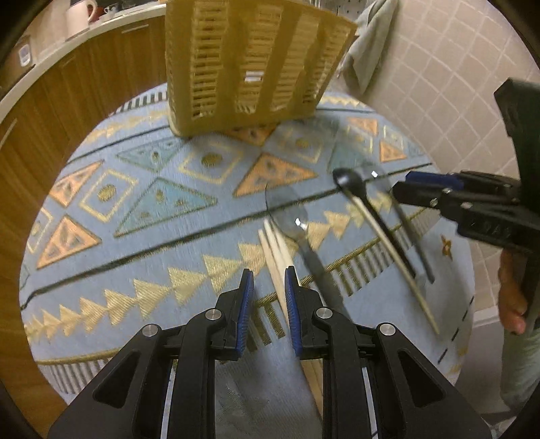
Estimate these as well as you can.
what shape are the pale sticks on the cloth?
long, thin and straight
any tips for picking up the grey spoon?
Grip it across the handle and lift it straight up so it doesn't drag the cloth.
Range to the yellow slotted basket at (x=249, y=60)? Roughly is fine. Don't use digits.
One hundred thirty-seven millimetres.
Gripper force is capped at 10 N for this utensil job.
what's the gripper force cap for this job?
10 N
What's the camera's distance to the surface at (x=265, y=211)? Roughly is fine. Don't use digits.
One hundred sixty-seven millimetres.
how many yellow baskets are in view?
There is one yellow basket.
